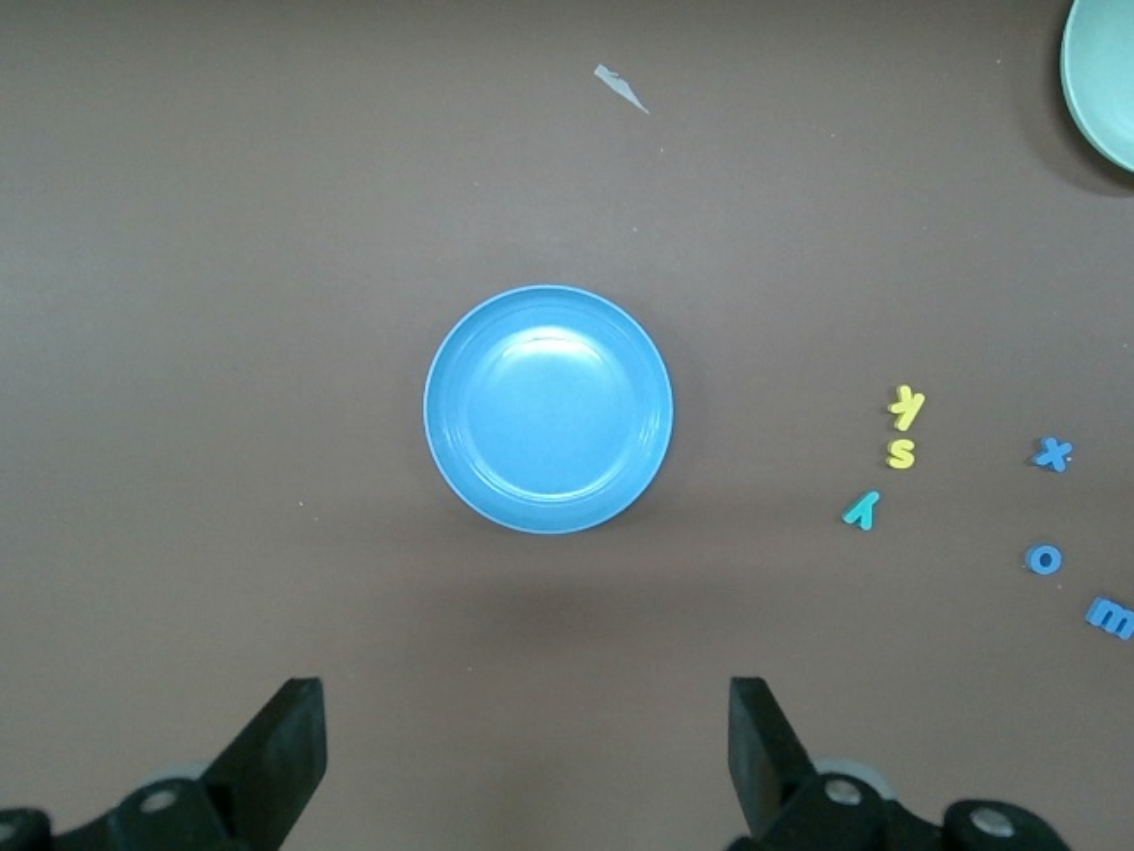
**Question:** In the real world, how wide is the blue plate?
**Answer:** about 19.7 cm

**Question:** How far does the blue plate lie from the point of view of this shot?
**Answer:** about 56.0 cm

